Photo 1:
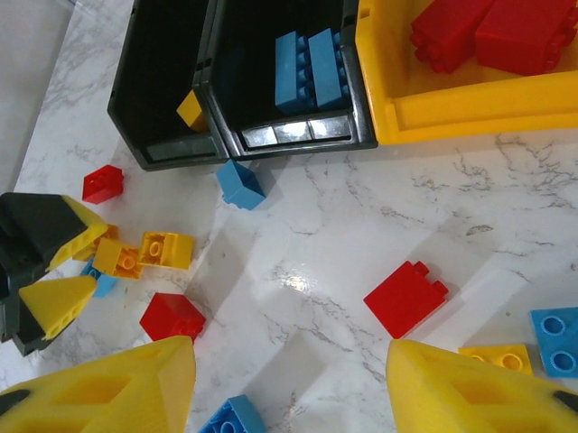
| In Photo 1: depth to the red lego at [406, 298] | 212 mm |
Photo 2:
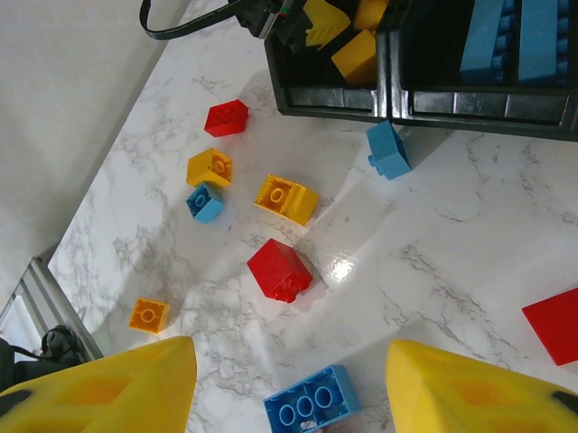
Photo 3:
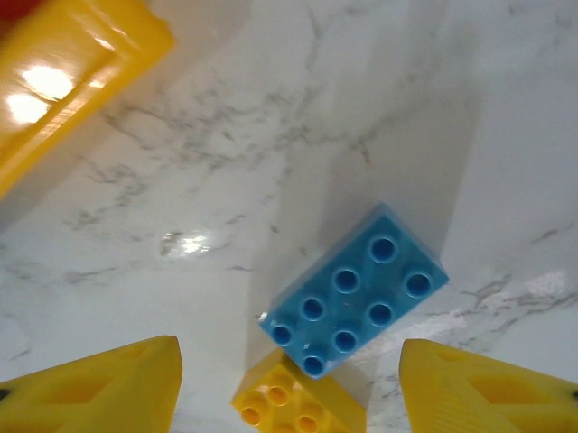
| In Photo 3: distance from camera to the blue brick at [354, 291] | 117 mm |
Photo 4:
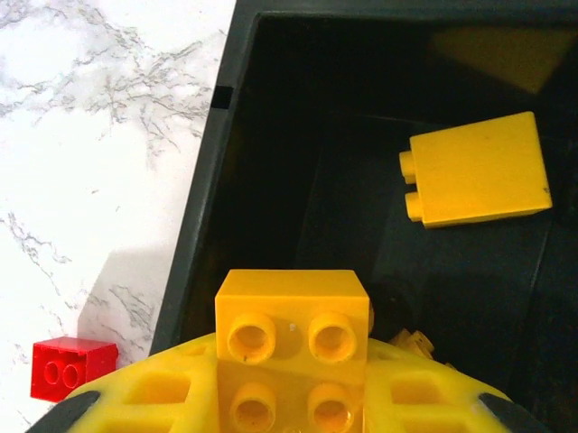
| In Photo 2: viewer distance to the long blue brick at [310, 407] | 246 mm |
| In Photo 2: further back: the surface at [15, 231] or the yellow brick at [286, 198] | The surface at [15, 231] |
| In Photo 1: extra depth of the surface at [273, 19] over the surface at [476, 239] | 101 mm |
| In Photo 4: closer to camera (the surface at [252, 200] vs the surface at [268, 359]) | The surface at [268, 359] |
